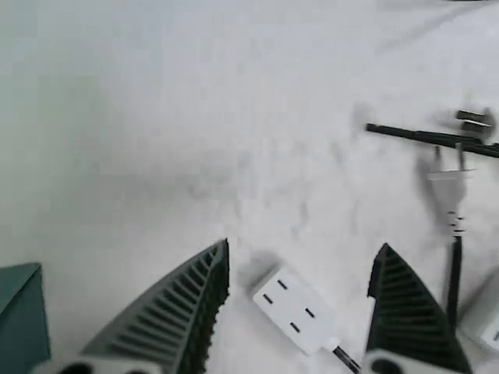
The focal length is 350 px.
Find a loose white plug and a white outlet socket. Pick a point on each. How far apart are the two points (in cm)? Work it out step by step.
Loose white plug: pixel (451, 183), depth ≈ 21.6 cm
White outlet socket: pixel (296, 312), depth ≈ 21.5 cm
Difference in the image plane ≈ 12.3 cm
Depth difference = 21.6 − 21.5 = 0.1 cm
Distance = √(difference in the image plane² + depth difference²) = √(12.3² + 0.1²) = 12.3 cm
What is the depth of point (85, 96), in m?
0.26
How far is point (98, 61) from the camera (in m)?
0.26
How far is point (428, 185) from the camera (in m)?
0.22
